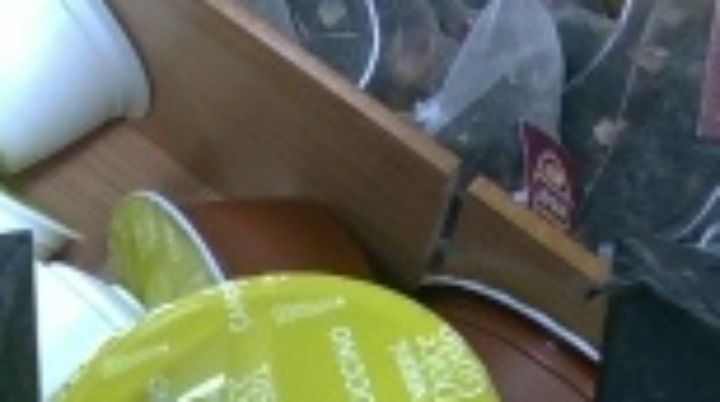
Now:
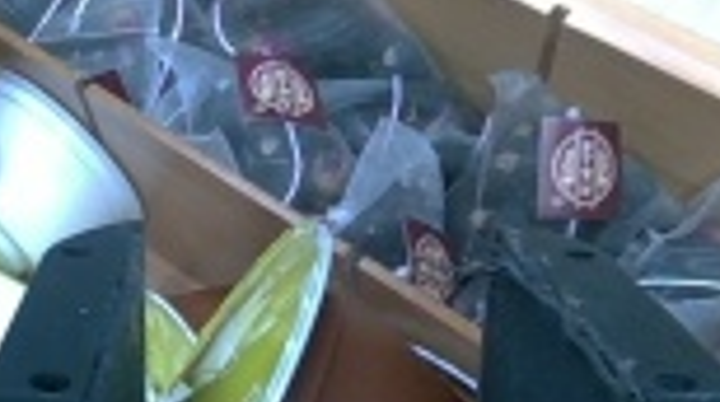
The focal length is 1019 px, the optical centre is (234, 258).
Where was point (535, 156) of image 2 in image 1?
[700, 52]
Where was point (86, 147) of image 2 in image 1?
out of view
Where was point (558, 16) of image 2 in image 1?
out of view
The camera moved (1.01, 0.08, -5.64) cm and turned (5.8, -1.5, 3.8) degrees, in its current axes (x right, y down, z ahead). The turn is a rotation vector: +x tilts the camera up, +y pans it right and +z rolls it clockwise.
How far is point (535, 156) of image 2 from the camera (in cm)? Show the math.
Same point in image 1: (700, 52)
Lens distortion: small
Corrected for the turn = (700, 52) rotated by (-5.8, 1.5, -3.8) degrees = (713, 125)
Parallax in x = 713 - 535 = 178 px
Pixels from centre = 713 - 234 = 479 px
Depth = (focal length · move right - pixels from centre · move ahead) / parallax = (1019 · 1.01 - 479 · (-5.64)) / 178 = (1029.19 - (-2701.56)) / 178 = 3730.75 / 178 = 21.0 cm
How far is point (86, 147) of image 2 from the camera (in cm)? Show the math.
Same point in image 1: out of view, so can't triangulate
Depth by eye ≈ 22.8 cm
